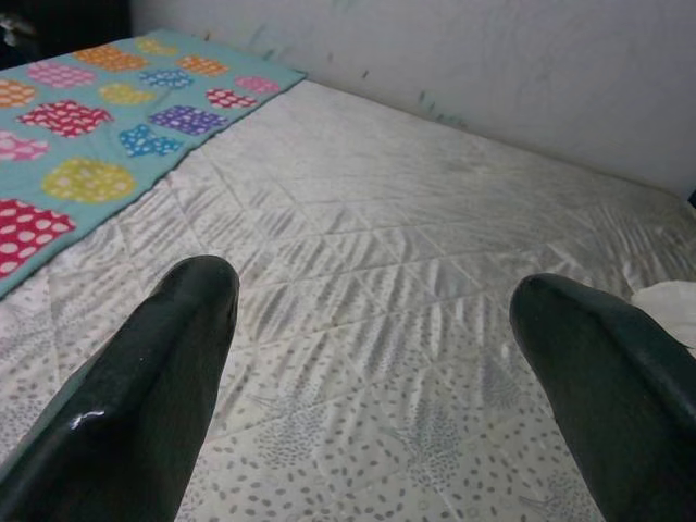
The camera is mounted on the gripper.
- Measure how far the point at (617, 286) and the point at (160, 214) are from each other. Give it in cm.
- 83.3 centimetres
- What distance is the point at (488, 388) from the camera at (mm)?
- 564 millimetres
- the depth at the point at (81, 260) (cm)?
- 58.3 centimetres
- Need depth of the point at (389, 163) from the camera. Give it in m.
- 1.034 metres
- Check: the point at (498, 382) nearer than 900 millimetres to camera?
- Yes
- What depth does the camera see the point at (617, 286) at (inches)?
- 33.3 inches
